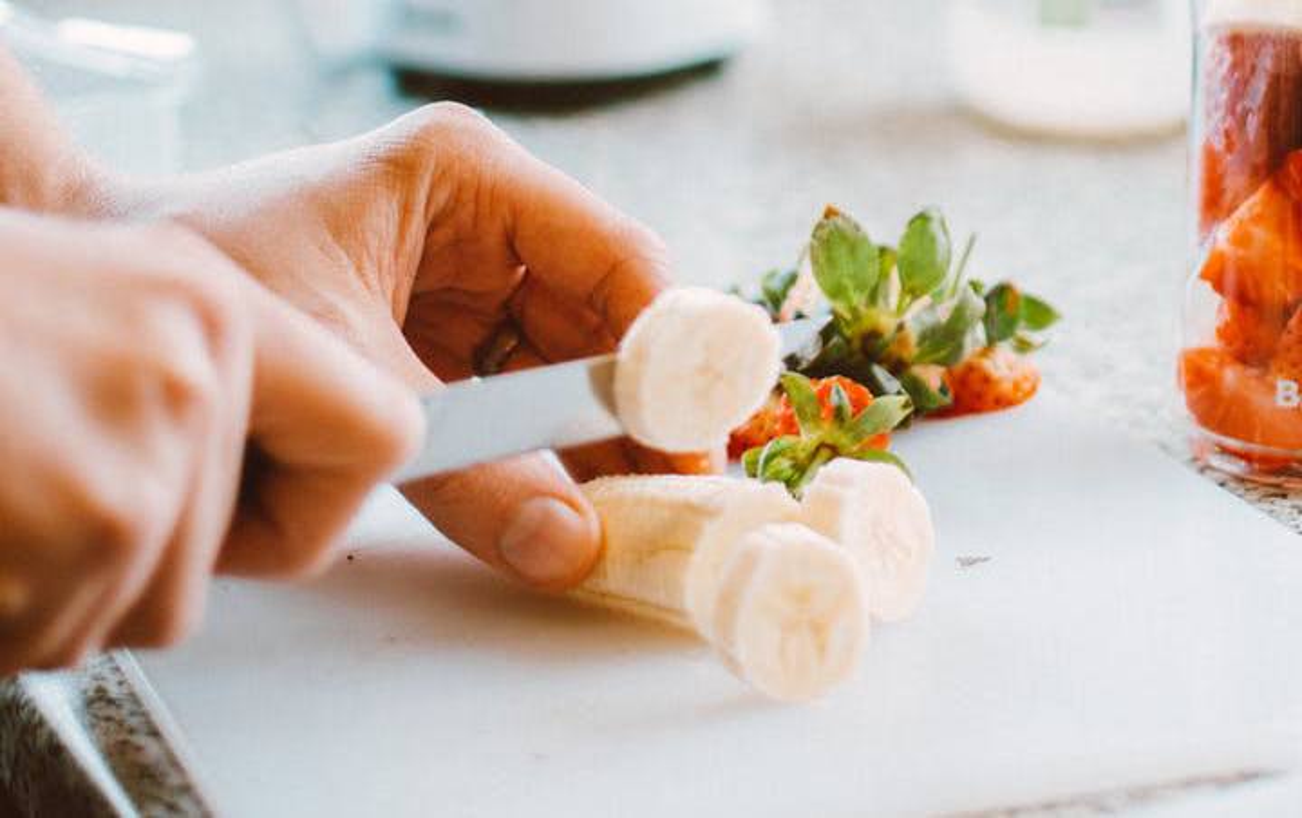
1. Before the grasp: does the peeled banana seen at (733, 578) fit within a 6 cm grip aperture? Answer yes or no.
yes
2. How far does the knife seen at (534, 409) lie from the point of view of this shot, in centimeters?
48.9 cm
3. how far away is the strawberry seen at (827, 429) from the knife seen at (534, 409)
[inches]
3.3 in
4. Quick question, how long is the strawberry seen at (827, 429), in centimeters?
3.7 cm
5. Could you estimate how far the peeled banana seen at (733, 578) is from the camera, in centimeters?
49.1 cm
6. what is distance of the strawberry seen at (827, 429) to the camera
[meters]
0.550 m
